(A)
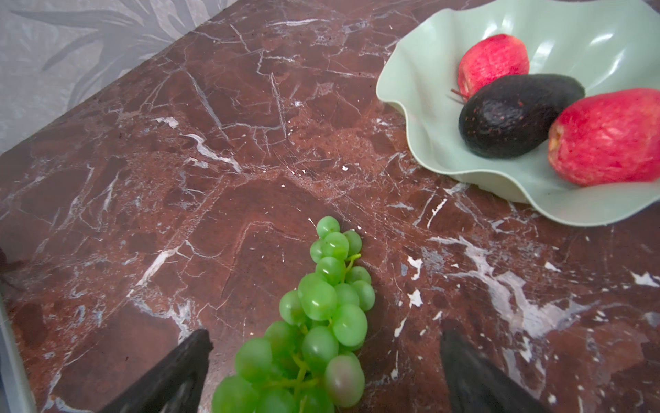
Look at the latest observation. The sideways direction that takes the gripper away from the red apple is left.
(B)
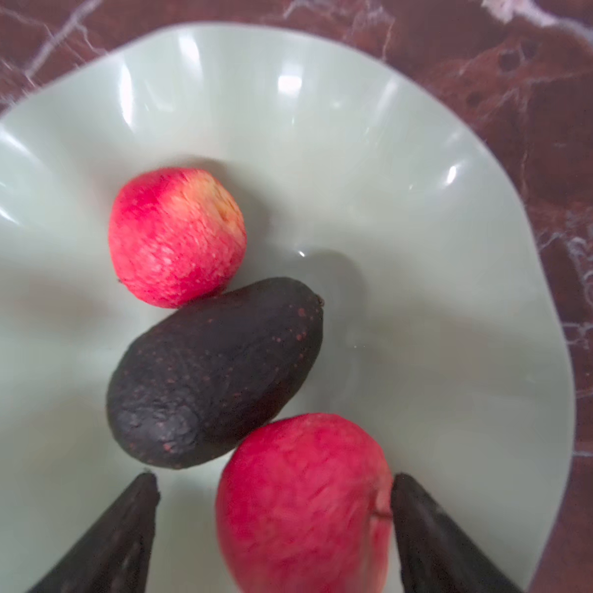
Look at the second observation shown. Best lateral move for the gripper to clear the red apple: right.
